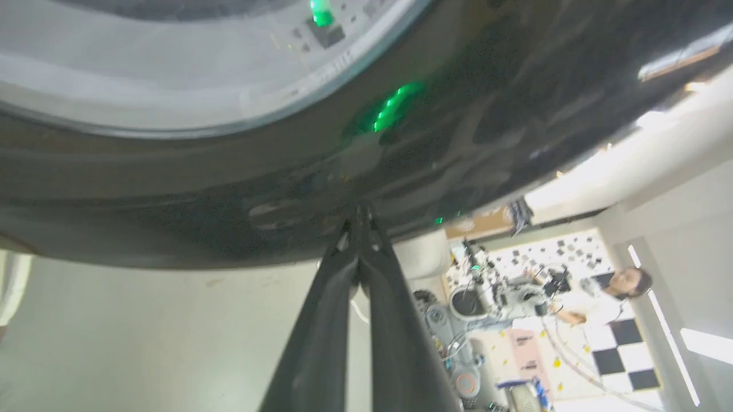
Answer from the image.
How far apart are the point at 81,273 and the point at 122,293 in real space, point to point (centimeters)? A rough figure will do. 7 centimeters.
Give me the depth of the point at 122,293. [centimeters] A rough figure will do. 45 centimeters.
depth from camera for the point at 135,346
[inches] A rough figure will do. 18 inches.
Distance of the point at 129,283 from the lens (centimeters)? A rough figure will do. 46 centimeters.
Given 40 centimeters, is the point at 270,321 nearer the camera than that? No.
